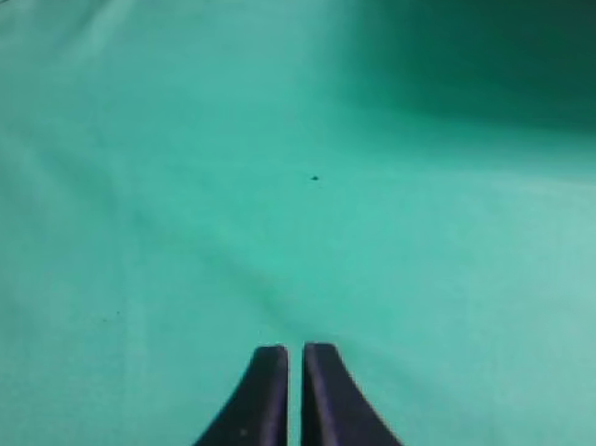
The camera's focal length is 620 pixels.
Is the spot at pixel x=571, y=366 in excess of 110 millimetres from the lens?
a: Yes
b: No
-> a
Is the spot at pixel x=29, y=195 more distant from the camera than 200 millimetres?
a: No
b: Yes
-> b
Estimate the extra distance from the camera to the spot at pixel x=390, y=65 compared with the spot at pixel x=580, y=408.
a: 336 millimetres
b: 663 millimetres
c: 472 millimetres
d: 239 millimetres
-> d
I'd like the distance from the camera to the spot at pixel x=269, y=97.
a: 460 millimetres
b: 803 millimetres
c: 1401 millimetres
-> a
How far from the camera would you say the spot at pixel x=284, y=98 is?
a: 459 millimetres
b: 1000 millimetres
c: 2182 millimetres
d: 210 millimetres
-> a
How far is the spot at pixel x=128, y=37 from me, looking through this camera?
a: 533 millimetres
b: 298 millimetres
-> a
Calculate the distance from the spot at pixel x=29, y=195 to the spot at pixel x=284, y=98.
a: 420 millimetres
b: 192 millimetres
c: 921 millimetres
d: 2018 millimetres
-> b
